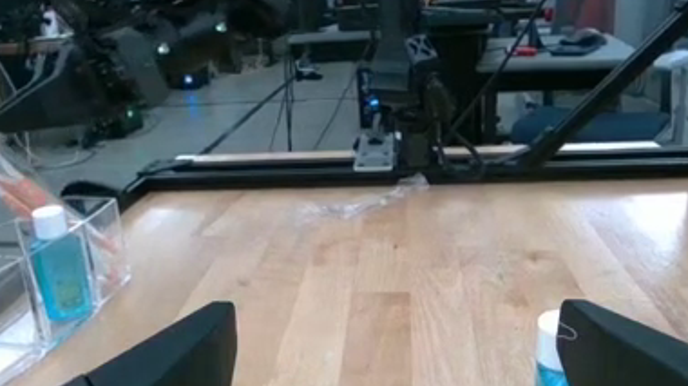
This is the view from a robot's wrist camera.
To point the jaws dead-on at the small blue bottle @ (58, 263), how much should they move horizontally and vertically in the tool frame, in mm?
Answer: 222 mm left, 126 mm down
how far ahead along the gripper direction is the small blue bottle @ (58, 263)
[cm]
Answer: 30.2 cm
